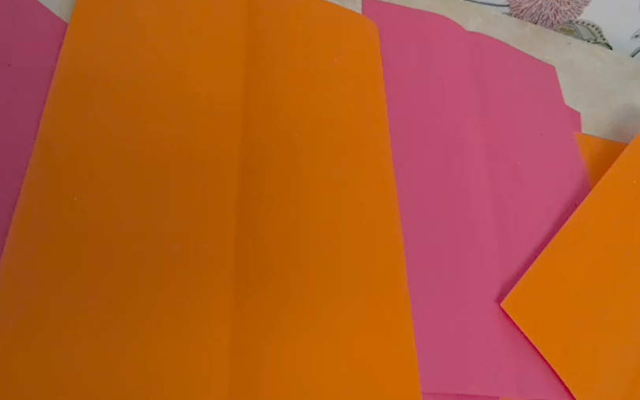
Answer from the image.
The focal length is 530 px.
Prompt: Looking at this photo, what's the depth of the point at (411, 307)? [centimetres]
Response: Maybe 32.7 centimetres.

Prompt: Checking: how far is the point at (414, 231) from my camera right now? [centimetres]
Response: 35.3 centimetres or so.

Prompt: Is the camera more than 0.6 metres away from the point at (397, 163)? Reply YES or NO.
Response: NO

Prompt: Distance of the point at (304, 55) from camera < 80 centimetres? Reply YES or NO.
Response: YES

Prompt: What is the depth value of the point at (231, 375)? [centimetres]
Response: Roughly 28.2 centimetres.

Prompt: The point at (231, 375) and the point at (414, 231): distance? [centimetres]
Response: My estimate is 14.1 centimetres.

